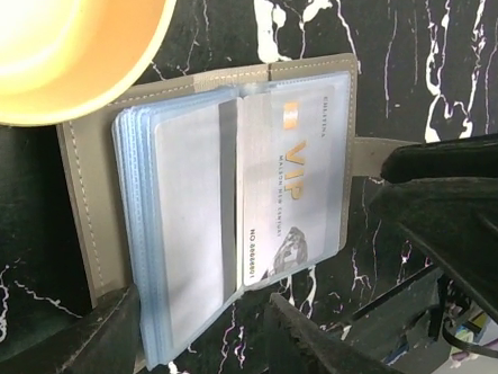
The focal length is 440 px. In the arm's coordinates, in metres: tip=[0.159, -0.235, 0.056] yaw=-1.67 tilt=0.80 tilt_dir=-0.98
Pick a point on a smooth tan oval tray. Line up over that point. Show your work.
Smooth tan oval tray: pixel (7, 47)
Where the gripper would land: (178, 287)
Offset right in the image ≈ -0.040 m
Offset up in the image ≈ 0.079 m
Image right, in the arm's axes = (cos(yaw), sin(yaw)) = (cos(-1.67), sin(-1.67)) = (-0.099, -0.995)
Image up, in the arm's axes = (-sin(yaw), cos(yaw)) = (0.995, -0.099)
Move = offset right × image right + offset up × image up = -0.040 × (-0.099, -0.995) + 0.079 × (0.995, -0.099) = (0.083, 0.032) m
Target = tip + move = (0.159, -0.235) + (0.083, 0.032) = (0.242, -0.203) m
Distance to move = √(0.083² + 0.032²) = 0.089 m
Lined up before the move (within 0.02 m)? 0.089 ≥ 0.02, so no
